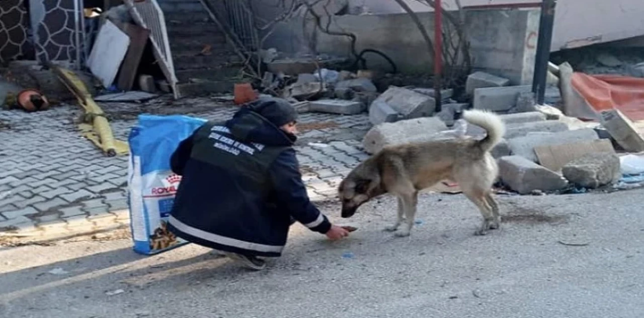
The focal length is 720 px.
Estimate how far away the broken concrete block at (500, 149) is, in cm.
709.8
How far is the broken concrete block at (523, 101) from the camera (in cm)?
864.8
